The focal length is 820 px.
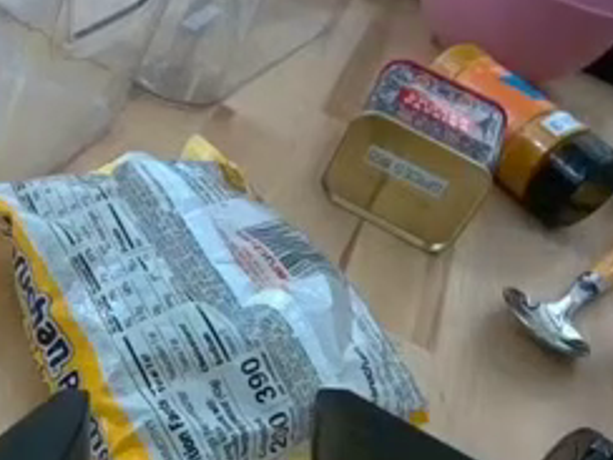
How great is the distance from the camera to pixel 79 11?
0.255 m

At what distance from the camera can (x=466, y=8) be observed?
564 mm

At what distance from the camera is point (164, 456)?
0.196 meters

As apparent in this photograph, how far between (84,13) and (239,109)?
6.56 inches

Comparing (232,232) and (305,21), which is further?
(305,21)

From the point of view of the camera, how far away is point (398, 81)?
40.6 centimetres

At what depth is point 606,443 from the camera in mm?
260

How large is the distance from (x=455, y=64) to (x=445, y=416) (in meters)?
0.236

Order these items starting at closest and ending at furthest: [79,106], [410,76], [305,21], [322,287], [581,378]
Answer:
[322,287] < [79,106] < [581,378] < [410,76] < [305,21]

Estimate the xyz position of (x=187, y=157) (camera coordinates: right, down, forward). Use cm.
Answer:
(-4.6, -2.8, 30.9)

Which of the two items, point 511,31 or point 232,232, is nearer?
point 232,232

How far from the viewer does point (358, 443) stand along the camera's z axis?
0.298ft

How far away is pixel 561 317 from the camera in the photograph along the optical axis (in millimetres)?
357

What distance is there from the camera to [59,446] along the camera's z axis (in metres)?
0.081

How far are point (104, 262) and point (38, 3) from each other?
3.05 inches

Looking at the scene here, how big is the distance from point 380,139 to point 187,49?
4.29 inches

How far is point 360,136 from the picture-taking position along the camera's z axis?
368mm

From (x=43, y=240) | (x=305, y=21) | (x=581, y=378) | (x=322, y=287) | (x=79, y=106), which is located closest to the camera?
(x=43, y=240)

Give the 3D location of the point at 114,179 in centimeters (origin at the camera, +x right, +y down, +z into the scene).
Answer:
(-6.3, -1.7, 26.1)

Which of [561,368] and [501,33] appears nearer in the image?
[561,368]

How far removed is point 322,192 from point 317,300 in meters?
0.147

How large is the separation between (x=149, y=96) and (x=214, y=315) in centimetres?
20.0

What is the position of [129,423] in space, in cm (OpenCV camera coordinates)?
(-4.5, 4.9, 20.0)
